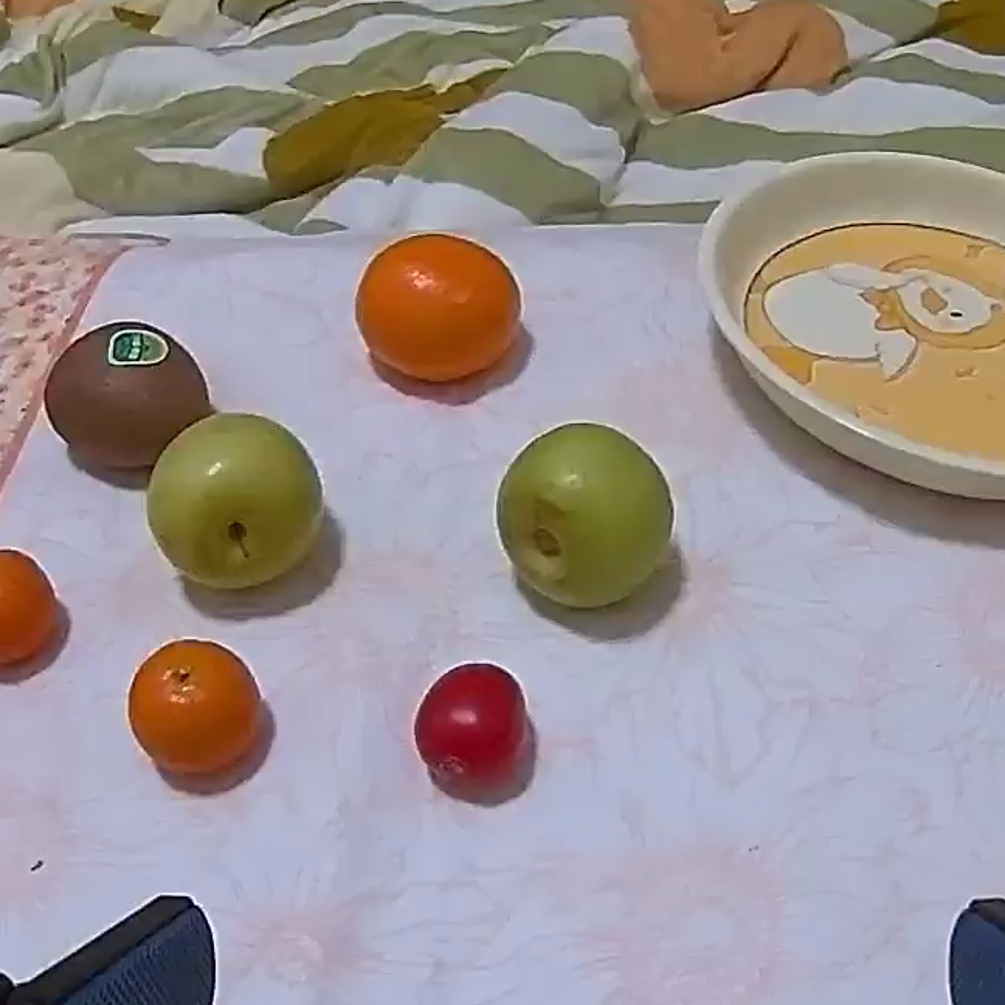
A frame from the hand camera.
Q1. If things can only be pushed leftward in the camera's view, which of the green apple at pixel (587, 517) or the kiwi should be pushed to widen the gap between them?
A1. The kiwi

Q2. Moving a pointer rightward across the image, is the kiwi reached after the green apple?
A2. No

